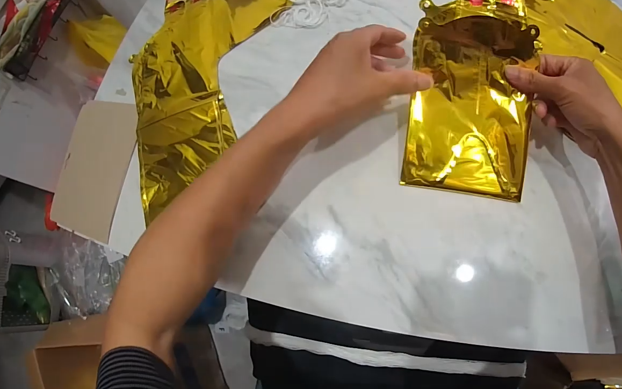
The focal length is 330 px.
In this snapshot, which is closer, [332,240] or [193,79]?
[332,240]

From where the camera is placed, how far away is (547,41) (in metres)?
0.328

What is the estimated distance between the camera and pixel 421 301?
0.296 m

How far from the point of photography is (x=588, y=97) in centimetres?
20.0

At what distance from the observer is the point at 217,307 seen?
95.7 cm

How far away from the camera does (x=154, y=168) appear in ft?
1.257

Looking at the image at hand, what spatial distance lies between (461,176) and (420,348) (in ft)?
0.924

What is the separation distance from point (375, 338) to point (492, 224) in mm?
254

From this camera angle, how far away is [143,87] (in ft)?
1.387

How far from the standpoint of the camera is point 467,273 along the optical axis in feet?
0.966

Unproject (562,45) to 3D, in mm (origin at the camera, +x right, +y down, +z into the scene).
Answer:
(337, -217, 324)

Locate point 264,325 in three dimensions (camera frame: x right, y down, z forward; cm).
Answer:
(-7.7, 20.0, 47.8)

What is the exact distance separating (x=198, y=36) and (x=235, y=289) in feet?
1.143

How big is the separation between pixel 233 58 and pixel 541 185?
15.99 inches

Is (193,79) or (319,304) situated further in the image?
(193,79)

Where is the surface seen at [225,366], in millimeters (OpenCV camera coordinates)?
(-281, 524, 905)

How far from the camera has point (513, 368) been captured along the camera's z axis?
0.415 meters

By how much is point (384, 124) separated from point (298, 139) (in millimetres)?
129

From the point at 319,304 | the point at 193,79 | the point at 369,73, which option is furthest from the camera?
the point at 193,79

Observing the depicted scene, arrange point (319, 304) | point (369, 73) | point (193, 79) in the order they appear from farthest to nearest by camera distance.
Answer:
point (193, 79), point (319, 304), point (369, 73)

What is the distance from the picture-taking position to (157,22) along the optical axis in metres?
0.459

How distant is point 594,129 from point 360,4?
0.329m
